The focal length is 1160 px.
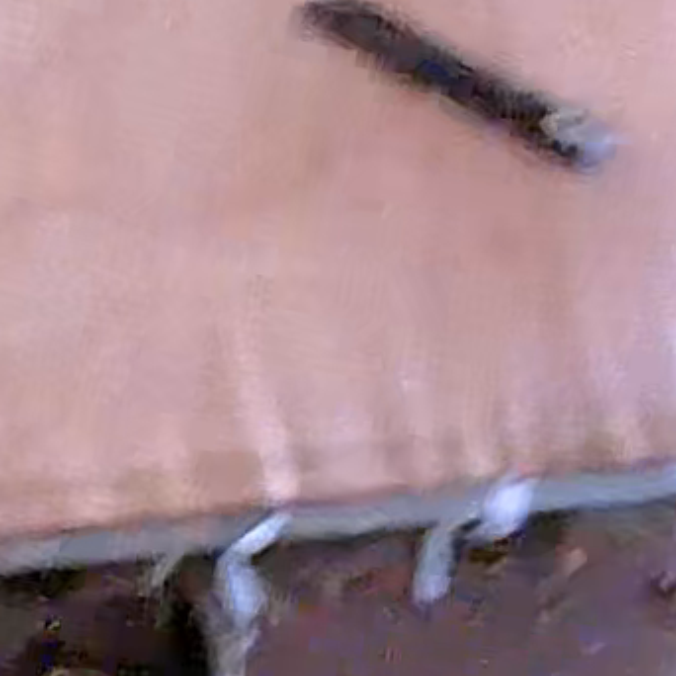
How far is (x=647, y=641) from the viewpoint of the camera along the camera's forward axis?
635mm

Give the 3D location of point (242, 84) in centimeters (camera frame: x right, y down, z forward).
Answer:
(-4.5, -12.0, 55.3)

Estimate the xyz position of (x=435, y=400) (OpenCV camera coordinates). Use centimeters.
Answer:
(4.3, 2.7, 50.8)

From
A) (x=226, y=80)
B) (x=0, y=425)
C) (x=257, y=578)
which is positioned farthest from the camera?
(x=257, y=578)

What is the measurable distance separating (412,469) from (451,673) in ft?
0.609

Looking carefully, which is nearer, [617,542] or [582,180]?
[582,180]

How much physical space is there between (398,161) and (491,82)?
58 millimetres

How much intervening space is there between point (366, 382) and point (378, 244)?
0.065 metres

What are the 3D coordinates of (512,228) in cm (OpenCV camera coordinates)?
(8.0, -5.0, 53.6)

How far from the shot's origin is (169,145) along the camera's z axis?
0.544 meters

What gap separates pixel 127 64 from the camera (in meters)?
0.558

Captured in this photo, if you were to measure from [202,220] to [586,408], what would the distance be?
192 mm

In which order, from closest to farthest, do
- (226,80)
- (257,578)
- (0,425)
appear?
(0,425) < (226,80) < (257,578)

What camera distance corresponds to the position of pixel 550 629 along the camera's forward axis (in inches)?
24.88

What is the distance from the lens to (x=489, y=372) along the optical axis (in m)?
0.516

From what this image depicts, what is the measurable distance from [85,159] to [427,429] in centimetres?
20.2

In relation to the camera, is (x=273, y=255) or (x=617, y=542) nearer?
(x=273, y=255)

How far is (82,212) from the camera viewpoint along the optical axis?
533mm

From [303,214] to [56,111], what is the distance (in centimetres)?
12.8

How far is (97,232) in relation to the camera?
1.742ft

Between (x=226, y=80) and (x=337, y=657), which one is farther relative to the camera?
(x=337, y=657)

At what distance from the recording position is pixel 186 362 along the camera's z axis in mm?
516

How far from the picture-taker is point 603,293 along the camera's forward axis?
0.533m
